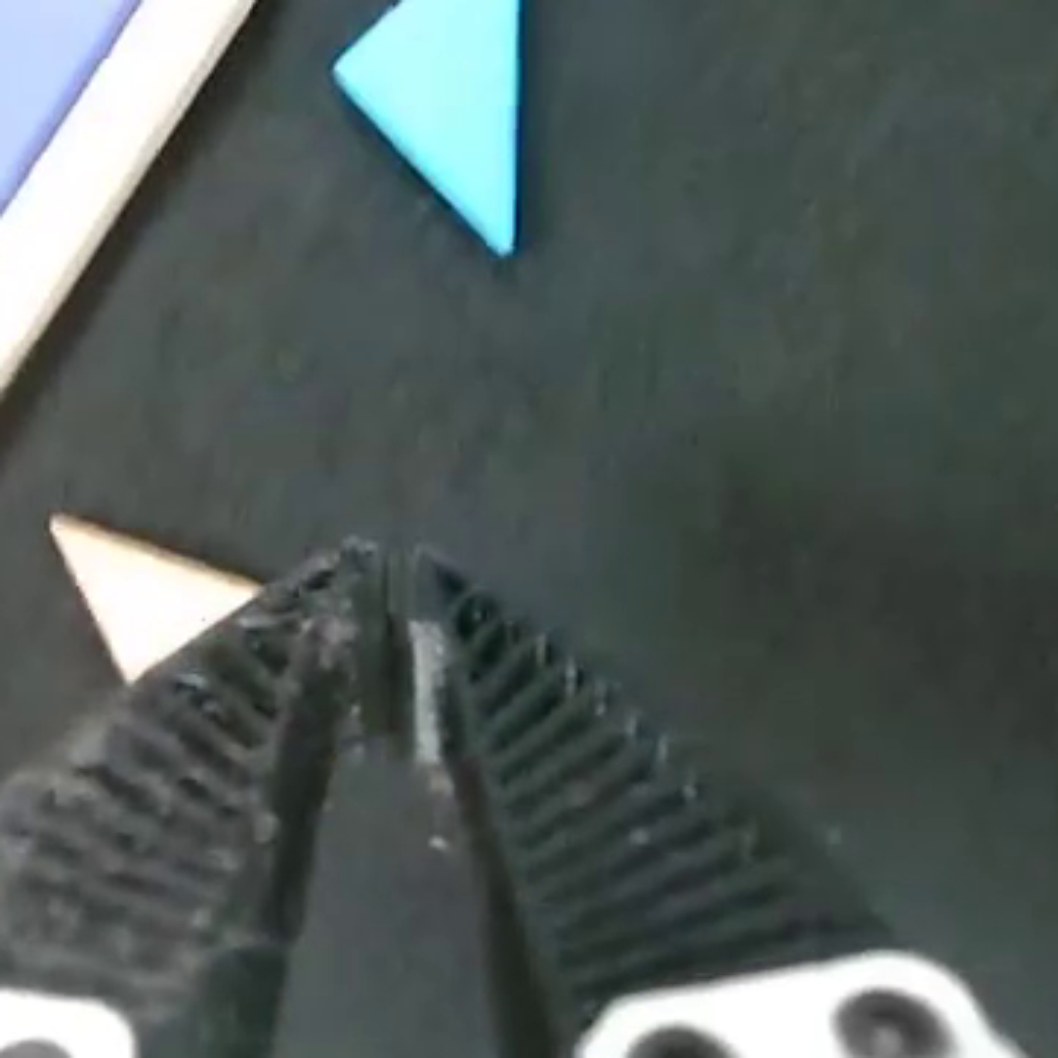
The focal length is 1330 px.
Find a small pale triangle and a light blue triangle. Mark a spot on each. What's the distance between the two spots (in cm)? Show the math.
Small pale triangle: pixel (150, 593), depth: about 18.4 cm
Light blue triangle: pixel (461, 65), depth: about 18.0 cm
Gap in the image plane: about 8.4 cm
Depth gap = 18.4 - 18.0 = 0.4 cm
Total distance = sqrt(gap in the image plane^2 + depth gap^2) = sqrt(8.4^2 + 0.4^2) = 8.4 cm
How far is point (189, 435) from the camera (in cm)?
18.7
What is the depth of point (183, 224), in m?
0.185
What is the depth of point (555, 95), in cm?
18.9
